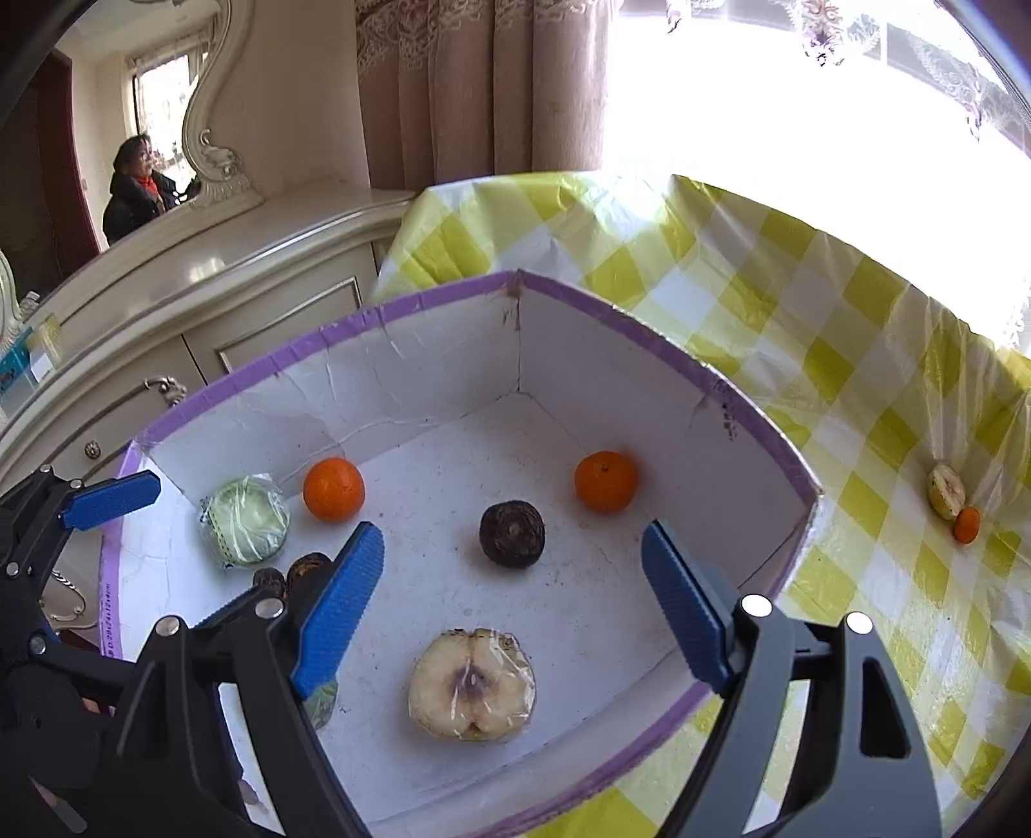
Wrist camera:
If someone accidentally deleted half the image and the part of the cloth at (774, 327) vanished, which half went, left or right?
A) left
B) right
B
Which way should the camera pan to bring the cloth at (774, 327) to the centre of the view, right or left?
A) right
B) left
A
